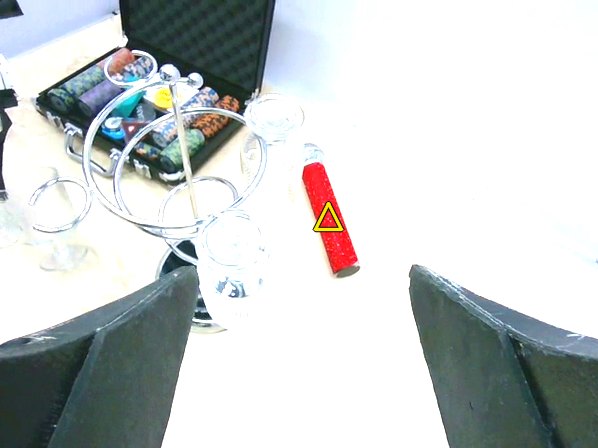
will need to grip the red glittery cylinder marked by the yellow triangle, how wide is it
I'd put it at 1.5 inches.
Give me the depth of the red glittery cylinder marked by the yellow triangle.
21.1 inches or so.
